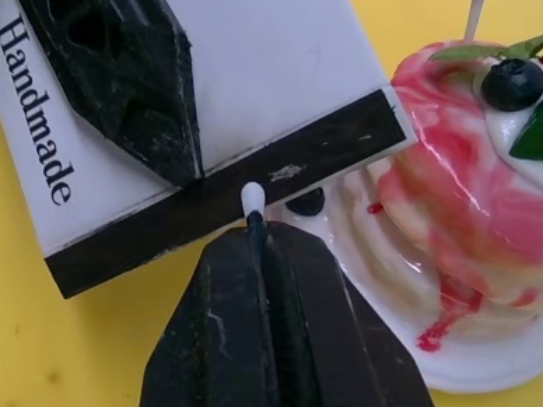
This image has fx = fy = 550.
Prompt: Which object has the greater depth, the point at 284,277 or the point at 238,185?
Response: point at 238,185

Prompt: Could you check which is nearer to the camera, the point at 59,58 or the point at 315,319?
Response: point at 315,319

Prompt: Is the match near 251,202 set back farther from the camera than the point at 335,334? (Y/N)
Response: Y

